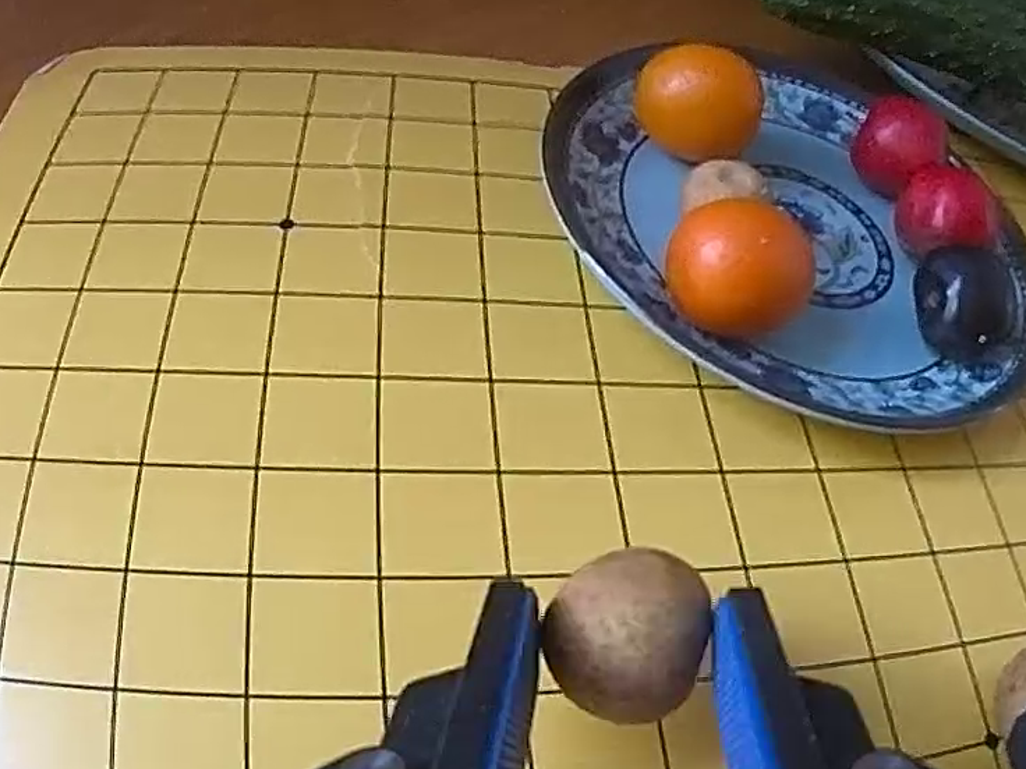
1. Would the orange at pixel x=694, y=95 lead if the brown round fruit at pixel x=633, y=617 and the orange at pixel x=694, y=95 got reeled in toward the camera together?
no
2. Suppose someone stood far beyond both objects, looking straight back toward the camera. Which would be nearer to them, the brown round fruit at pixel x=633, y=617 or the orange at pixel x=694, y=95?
the orange
